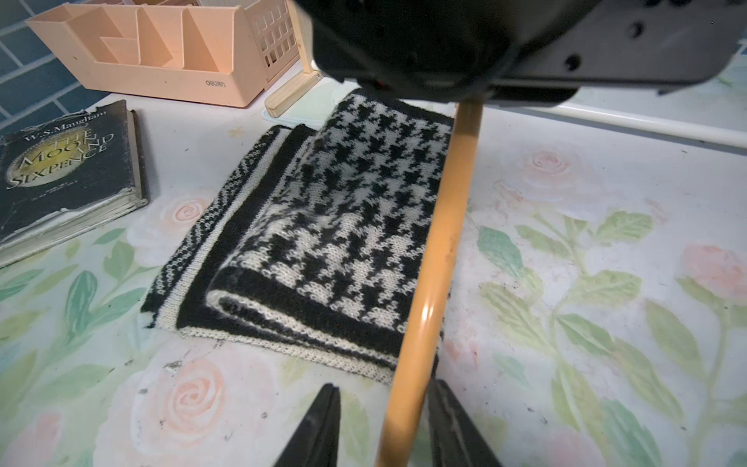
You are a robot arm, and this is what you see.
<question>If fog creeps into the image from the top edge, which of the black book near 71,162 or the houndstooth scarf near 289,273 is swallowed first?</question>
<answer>the black book</answer>
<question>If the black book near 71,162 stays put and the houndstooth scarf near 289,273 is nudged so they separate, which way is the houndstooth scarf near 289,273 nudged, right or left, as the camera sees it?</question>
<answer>right</answer>
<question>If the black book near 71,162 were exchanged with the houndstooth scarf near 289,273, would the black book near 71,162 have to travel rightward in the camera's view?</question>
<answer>yes</answer>
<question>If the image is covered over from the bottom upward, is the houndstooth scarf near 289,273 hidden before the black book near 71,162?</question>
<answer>yes</answer>
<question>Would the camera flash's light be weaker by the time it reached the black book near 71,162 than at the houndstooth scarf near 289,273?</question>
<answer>yes</answer>
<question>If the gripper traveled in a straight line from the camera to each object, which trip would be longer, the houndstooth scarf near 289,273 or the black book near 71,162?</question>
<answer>the black book</answer>
